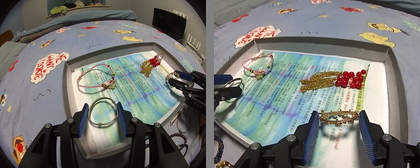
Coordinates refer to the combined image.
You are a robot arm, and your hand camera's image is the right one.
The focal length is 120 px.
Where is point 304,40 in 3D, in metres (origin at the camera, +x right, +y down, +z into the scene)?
(-0.026, -0.080, 0.225)

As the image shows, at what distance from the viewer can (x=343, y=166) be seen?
0.313ft

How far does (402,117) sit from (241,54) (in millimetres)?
304

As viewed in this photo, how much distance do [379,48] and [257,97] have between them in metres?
0.209

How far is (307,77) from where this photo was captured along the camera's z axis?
0.192 meters

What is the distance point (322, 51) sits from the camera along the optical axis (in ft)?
0.734

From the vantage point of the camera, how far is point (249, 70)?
0.210 m

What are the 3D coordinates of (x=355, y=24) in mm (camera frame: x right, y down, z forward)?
(122, -197, 365)

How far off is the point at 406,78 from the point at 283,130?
0.659 feet

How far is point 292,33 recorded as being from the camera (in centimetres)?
33.0

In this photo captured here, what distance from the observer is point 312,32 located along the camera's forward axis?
1.067 feet

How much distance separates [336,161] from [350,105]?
0.070 m

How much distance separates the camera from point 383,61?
0.619 feet

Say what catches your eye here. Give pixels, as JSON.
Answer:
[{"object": "pillow", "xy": [232, 6]}, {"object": "gold beaded bracelet", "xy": [338, 117]}]

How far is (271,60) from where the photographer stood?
234 mm

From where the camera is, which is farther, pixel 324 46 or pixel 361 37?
pixel 361 37

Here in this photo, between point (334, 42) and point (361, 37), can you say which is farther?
point (361, 37)
